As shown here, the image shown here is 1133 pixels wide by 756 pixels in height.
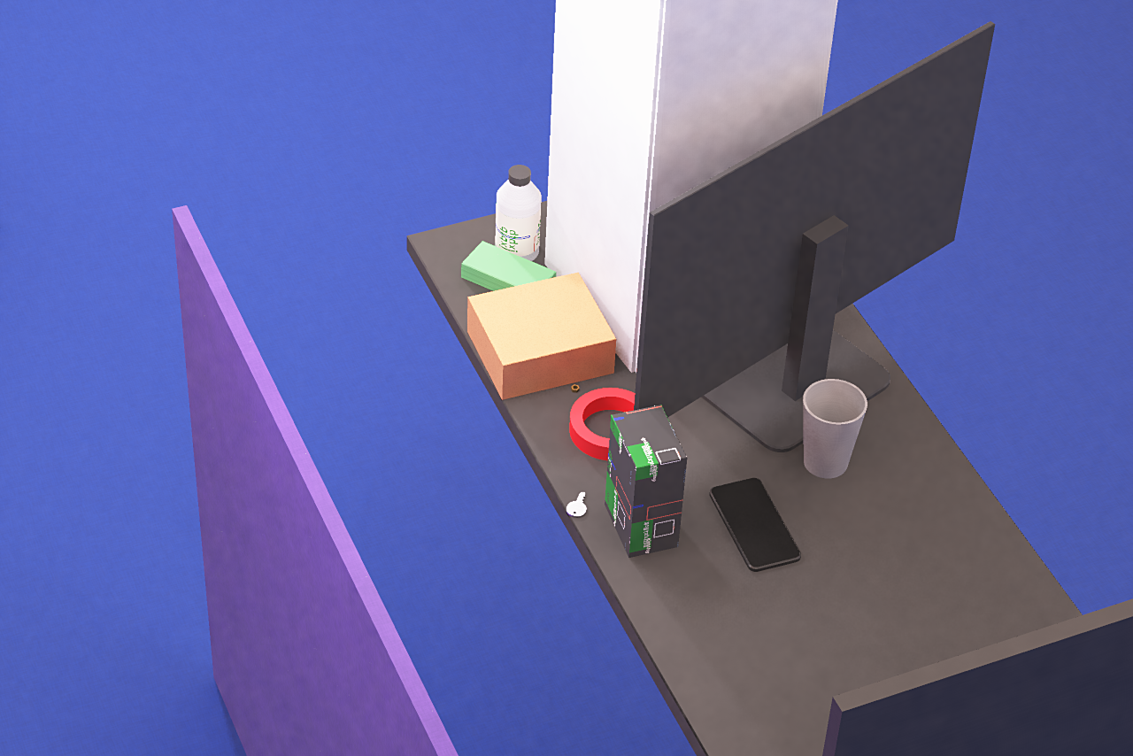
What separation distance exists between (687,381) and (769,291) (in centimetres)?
15.1

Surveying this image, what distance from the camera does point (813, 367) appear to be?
332.7 cm

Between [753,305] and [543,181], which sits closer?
[753,305]

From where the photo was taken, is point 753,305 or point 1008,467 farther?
point 1008,467

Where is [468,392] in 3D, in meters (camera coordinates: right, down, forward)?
(-0.171, 0.025, 4.522)

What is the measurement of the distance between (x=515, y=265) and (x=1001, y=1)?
88.67 inches

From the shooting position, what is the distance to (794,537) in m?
3.188

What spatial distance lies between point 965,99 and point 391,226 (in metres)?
1.772

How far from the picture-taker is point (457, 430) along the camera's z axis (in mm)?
4454

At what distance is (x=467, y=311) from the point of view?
3.403 metres

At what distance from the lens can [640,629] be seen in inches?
120.98

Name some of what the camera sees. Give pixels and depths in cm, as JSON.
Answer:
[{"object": "box", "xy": [645, 481], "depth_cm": 306.4}, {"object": "cup", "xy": [831, 426], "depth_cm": 318.2}]

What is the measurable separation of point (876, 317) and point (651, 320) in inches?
67.67

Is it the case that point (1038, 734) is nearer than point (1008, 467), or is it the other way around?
point (1038, 734)

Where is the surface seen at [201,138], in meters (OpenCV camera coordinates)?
(-0.703, -0.461, 4.992)

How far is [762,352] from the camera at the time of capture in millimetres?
3271

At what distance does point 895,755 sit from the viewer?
260.0 centimetres

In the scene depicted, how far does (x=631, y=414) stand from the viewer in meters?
3.105
